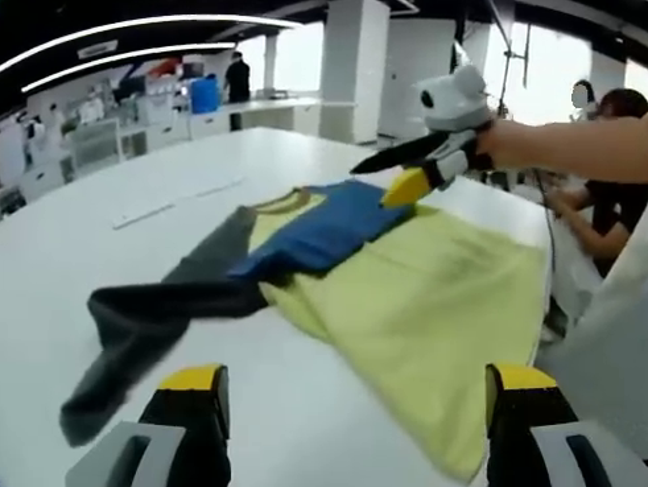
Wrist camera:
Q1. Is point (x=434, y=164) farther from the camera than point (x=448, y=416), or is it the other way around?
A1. point (x=434, y=164)

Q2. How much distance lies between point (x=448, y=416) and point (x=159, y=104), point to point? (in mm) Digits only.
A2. 2505

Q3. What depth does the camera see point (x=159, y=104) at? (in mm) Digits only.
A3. 1780

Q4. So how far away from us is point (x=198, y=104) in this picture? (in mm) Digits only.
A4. 2208

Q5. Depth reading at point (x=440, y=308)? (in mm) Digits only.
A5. 252

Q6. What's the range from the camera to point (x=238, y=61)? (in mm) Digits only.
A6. 3454

